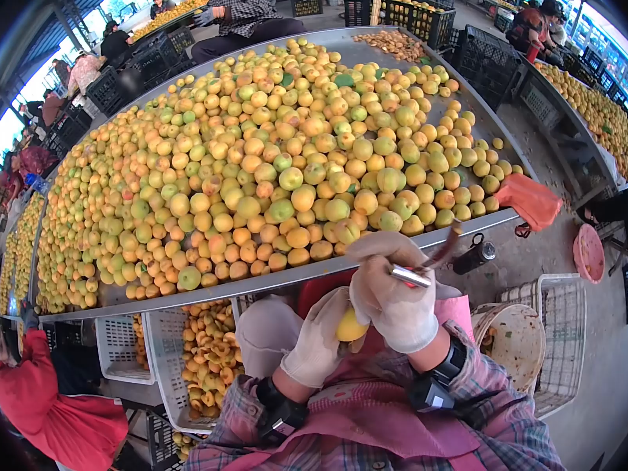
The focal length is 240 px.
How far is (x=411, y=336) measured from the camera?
186mm

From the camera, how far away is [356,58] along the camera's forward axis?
29.95 inches

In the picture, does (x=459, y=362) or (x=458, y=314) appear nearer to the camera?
(x=459, y=362)

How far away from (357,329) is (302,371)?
0.083m

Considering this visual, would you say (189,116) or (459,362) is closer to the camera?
(459,362)

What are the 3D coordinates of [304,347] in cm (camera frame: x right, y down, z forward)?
(-1.2, 12.9, 25.9)

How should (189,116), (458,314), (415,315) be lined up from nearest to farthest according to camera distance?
(415,315)
(458,314)
(189,116)

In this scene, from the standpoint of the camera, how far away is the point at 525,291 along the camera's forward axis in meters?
0.579

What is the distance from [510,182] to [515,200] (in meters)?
0.057

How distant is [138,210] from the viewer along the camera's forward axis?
519 mm

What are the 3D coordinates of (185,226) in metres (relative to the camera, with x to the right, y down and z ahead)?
(-0.315, -0.023, 0.530)

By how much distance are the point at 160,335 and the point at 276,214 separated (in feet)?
1.977

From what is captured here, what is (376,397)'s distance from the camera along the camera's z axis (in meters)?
0.284

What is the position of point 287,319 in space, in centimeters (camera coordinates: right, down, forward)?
(-4.8, 15.0, 41.3)

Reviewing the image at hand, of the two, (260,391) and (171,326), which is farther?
(171,326)

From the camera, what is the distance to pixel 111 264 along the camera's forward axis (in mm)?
496

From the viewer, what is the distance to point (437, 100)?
643 mm

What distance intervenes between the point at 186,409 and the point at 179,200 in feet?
2.304

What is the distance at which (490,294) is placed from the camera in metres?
0.759

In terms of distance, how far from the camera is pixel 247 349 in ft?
1.330

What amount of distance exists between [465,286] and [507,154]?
0.524 meters

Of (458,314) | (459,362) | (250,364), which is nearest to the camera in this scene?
(459,362)

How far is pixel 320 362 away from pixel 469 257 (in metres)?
0.695
